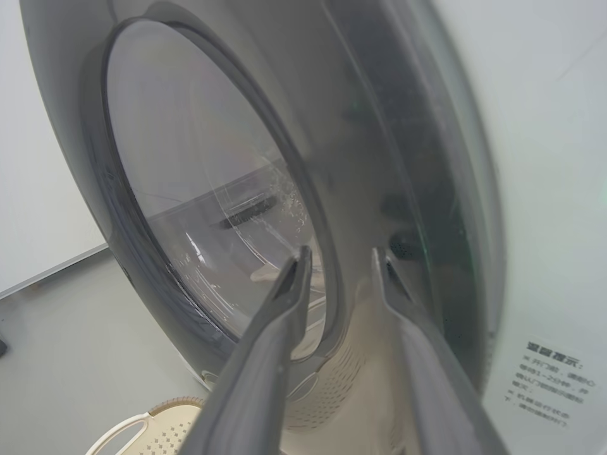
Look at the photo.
the surface at column 589, row 333 distance from lens: 9cm
the surface at column 523, row 167 depth estimate: 9cm
distance from camera to the surface at column 600, row 115: 7cm
